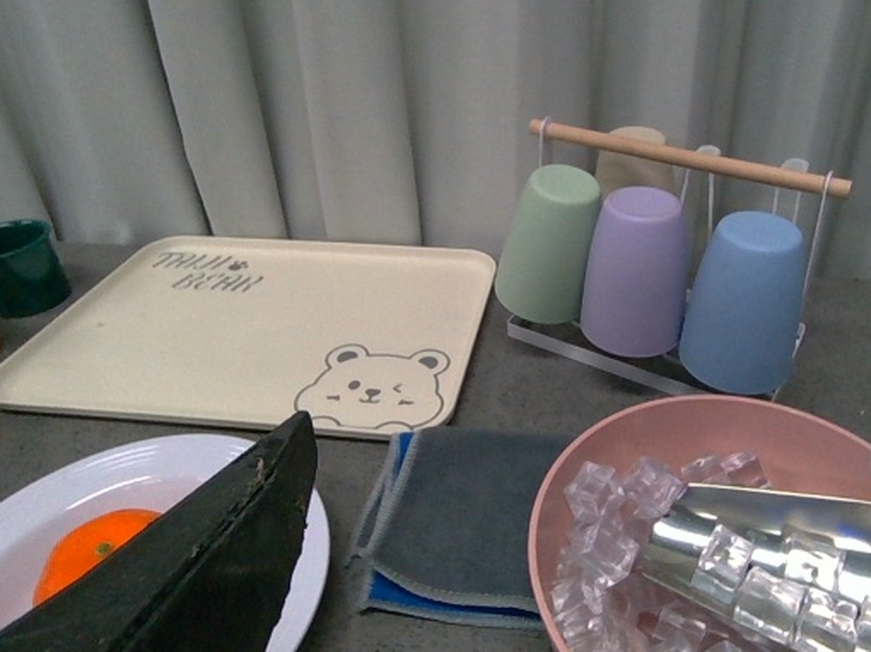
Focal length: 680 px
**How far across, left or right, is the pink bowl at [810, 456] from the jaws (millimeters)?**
148 mm right

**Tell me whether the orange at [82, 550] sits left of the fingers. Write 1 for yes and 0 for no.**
1

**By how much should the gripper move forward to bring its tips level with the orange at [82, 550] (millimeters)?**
156 mm

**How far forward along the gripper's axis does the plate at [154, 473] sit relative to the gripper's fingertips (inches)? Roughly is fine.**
9 in

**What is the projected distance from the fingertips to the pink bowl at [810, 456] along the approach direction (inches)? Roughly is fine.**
8 in

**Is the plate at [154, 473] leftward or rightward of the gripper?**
Left

